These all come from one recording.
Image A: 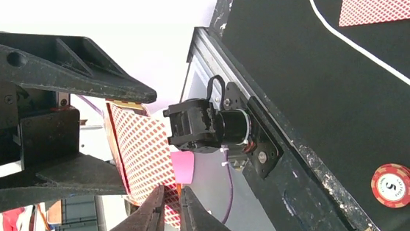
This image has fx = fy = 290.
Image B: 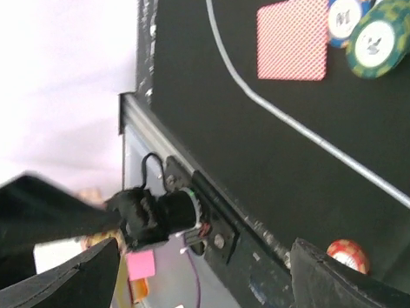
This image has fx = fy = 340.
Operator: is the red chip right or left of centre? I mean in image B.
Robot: Right.
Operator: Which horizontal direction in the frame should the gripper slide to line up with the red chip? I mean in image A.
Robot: Right.
